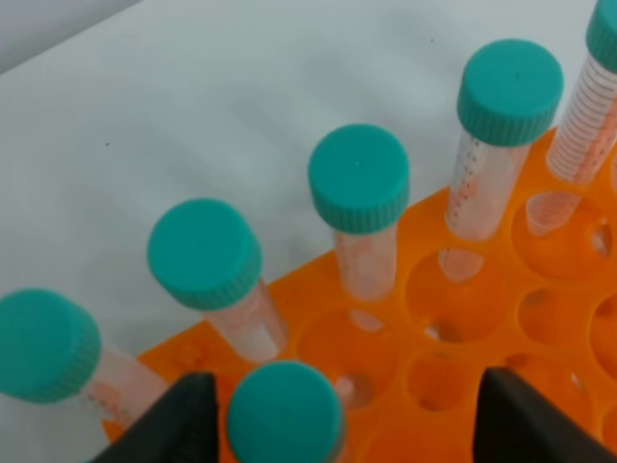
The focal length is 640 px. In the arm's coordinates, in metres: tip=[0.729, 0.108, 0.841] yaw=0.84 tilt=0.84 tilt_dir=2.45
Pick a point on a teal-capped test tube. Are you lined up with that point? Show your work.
Teal-capped test tube: at (283, 419)
Spot straight below the gripper: (349, 415)
Offset right in the image ≈ -0.010 m
Offset up in the image ≈ -0.004 m
Image right, in the arm's axes = (cos(yaw), sin(yaw)) = (cos(0.84), sin(0.84)) = (0.667, 0.745)
Image up, in the arm's axes = (-sin(yaw), cos(yaw)) = (-0.745, 0.667)
Move = offset right × image right + offset up × image up = -0.010 × (0.667, 0.745) + (-0.004) × (-0.745, 0.667) = (-0.004, -0.010) m
Target = tip + move = (0.729, 0.108) + (-0.004, -0.010) = (0.725, 0.098) m
Length of the move = √((-0.004)² + (-0.010)²) = 0.011 m
Lined up (within 0.02 m)? 0.011 < 0.02, so yes
